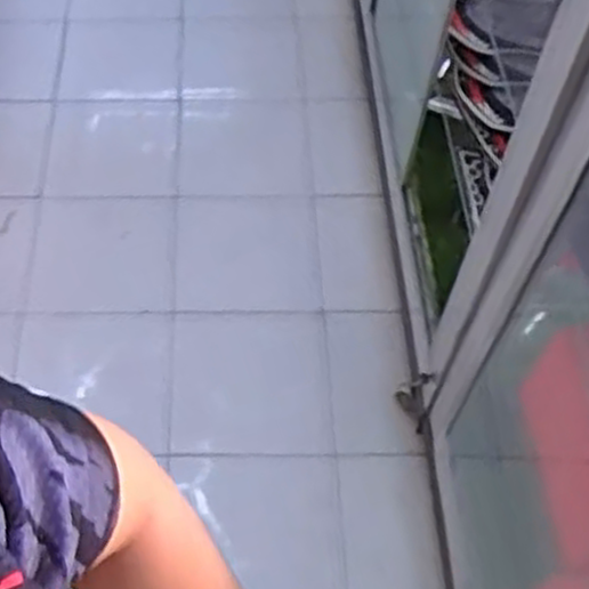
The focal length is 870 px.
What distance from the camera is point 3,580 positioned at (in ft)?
0.789

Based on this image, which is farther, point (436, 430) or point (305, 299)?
point (305, 299)

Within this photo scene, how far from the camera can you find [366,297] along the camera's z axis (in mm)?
1924

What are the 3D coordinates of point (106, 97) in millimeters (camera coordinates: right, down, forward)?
(-471, -494, 2134)

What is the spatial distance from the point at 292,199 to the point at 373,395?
0.558 meters

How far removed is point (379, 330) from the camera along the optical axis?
1.795m

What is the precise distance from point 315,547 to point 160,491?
117.2 cm

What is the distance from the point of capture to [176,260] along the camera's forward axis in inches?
75.20

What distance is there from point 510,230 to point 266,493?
0.740 metres

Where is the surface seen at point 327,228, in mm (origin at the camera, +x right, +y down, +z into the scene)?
(74, -153, 2035)

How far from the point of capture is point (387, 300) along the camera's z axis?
1.849 meters

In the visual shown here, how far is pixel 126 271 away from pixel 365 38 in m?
0.897

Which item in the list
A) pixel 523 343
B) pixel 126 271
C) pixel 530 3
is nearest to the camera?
pixel 523 343

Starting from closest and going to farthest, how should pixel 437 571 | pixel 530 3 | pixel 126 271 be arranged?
pixel 437 571 < pixel 530 3 < pixel 126 271

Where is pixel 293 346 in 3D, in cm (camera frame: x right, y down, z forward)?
(-0.3, 10.5, 179.6)

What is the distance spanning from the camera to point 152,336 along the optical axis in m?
1.788

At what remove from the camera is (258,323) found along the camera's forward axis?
5.951ft

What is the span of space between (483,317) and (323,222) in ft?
2.552

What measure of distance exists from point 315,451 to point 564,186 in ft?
2.737

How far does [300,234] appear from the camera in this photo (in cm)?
196.1

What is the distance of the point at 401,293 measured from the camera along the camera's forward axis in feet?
6.009

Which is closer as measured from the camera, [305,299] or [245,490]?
[245,490]

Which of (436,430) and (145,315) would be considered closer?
(436,430)
